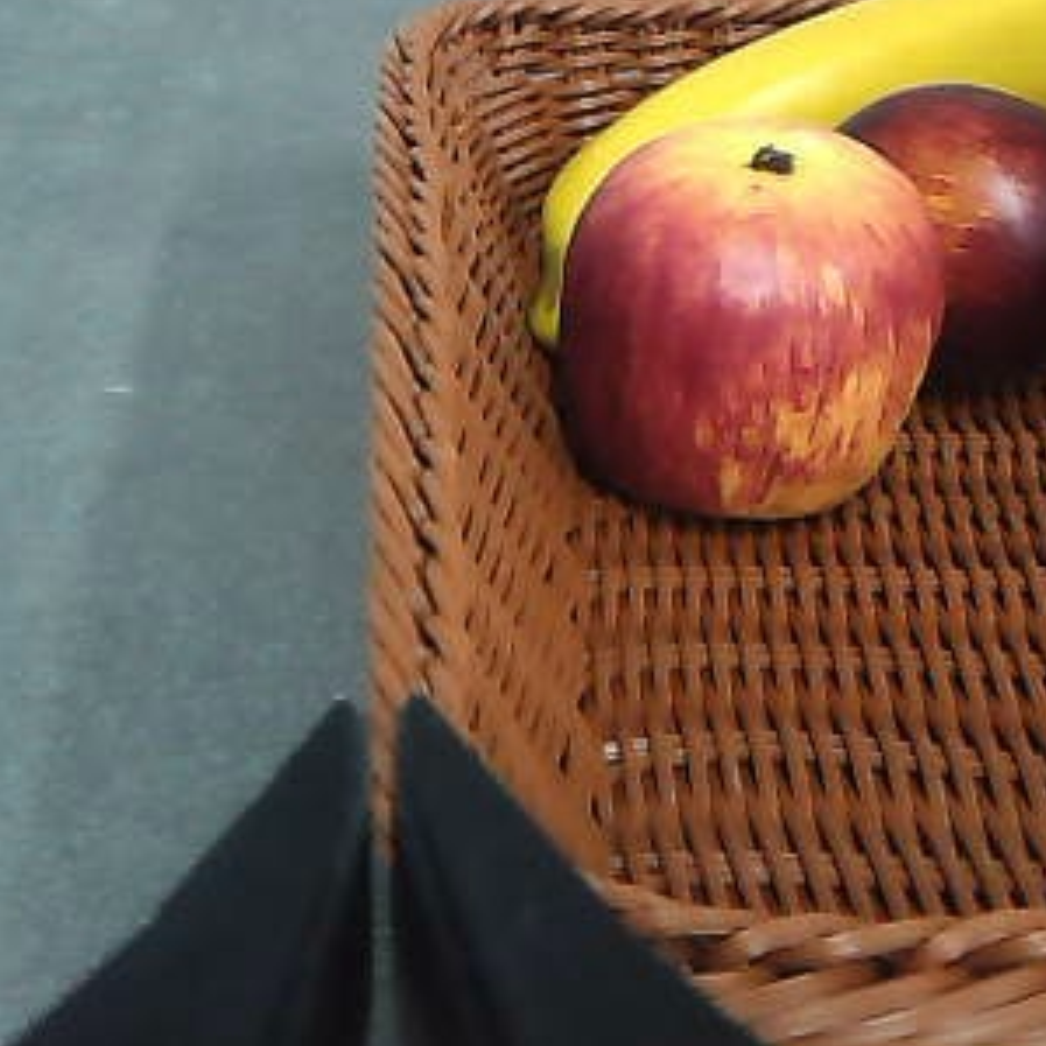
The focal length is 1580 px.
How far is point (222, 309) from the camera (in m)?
0.405
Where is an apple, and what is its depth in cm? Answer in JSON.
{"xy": [1012, 180], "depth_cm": 32.2}
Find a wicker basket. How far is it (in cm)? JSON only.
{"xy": [1044, 764], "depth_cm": 26.2}
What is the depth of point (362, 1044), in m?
0.111
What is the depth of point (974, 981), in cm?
17.5
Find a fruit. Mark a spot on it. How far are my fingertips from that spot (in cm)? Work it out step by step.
Where the fingertips would meet: pixel (395, 747), depth ≈ 12.3 cm
Fruit: pixel (757, 295), depth ≈ 27.6 cm
Forward = object depth - fingertip depth = 27.6 - 12.3 = 15.3 cm
Right of the fingertips ≈ 6.4 cm
Down from the fingertips ≈ -4.2 cm
Straight-line distance = √(forward² + right² + down²) = √(15.3² + 6.4² + (-4.2)²) = 17.1 cm
